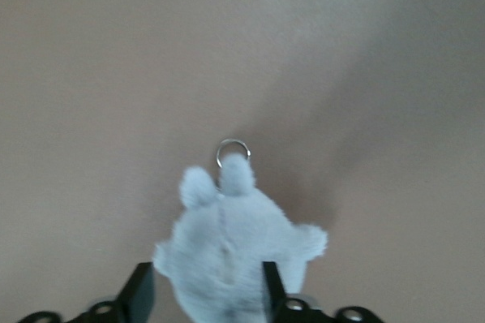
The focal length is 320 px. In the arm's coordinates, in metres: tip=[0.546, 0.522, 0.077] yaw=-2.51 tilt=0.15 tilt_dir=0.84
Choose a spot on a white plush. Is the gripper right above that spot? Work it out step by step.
White plush: at (233, 242)
Going straight down, the gripper lands at: (212, 262)
Gap right in the picture ≈ 0.012 m
Gap up in the picture ≈ 0.011 m
Picture right, in the arm's axes = (cos(yaw), sin(yaw)) = (cos(-2.51), sin(-2.51)) = (-0.807, -0.590)
Picture up, in the arm's axes = (-sin(yaw), cos(yaw)) = (0.590, -0.807)
Move = gap right · picture right + gap up · picture up = 0.012 · (-0.807, -0.590) + 0.011 · (0.590, -0.807) = (-0.003, -0.016) m
Target = tip + move = (0.546, 0.522) + (-0.003, -0.016) = (0.543, 0.506) m
Distance to move = √((-0.003)² + (-0.016)²) = 0.016 m
Lined up (within 0.02 m)? 0.016 < 0.02, so yes
